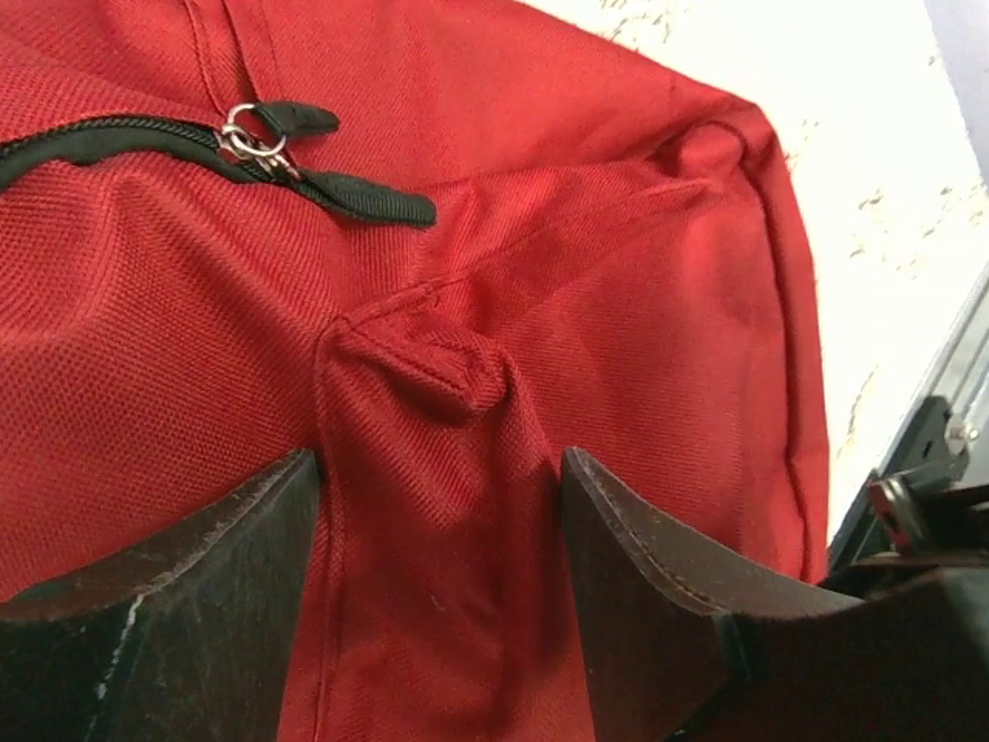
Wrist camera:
Prompt: A hand reaching in from which edge of the photo is more likely to knock the black zipper at (25, 153), right or left?
Response: left

Prompt: If this photo were rotated a quarter turn clockwise, which part would the black zipper at (25, 153) end up in, top or bottom?
Response: top

